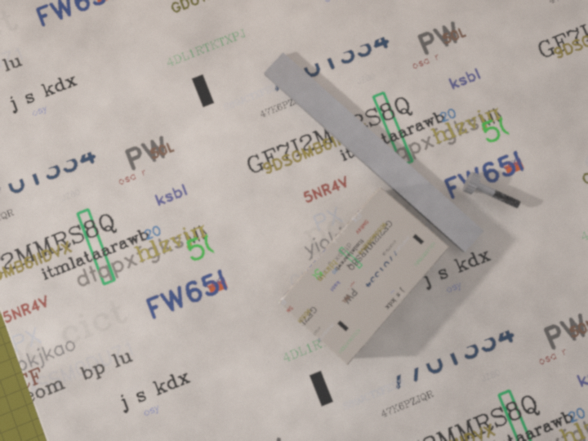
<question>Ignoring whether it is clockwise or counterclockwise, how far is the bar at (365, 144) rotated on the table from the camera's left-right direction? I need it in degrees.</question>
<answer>About 42 degrees.</answer>
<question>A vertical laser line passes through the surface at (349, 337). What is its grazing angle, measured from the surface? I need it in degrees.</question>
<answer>About 90 degrees.</answer>
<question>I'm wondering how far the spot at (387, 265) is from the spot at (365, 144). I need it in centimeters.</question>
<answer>About 8.5 centimeters.</answer>
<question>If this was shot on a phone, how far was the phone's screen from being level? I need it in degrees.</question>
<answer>About 5 degrees.</answer>
